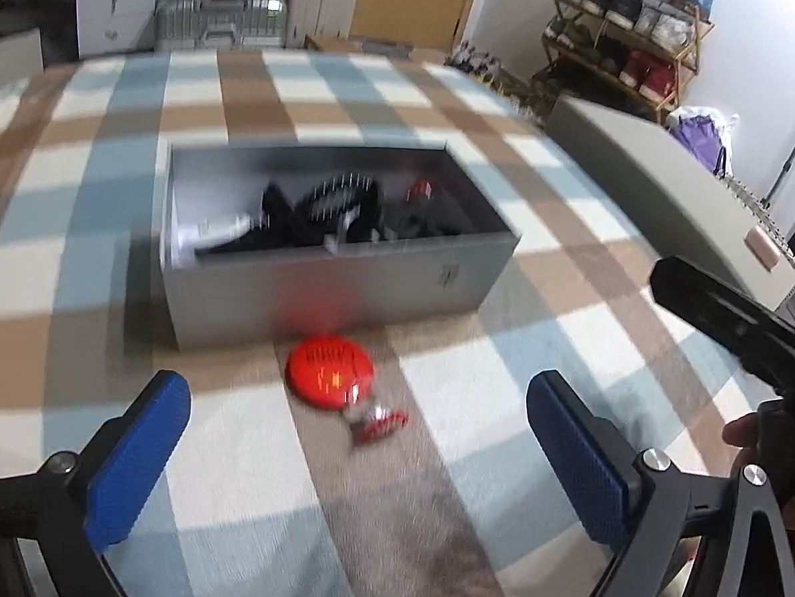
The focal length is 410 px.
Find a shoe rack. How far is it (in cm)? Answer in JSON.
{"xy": [685, 62], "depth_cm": 97.2}
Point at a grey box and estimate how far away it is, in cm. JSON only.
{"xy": [296, 291], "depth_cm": 18.3}
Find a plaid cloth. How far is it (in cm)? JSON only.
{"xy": [277, 545], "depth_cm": 13.8}
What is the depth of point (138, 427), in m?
0.078
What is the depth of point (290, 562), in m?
0.134
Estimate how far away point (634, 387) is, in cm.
23.2
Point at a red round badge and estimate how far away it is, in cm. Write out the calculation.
Position in the image: (329, 370)
Edges: (287, 373), (373, 373)
Size in pixels = 373 − 287 = 86 px
True size ≈ 4.3 cm
Depth = focal length × true size ÷ size in pixels = 410 × 4.3 ÷ 86 = 20.5 cm
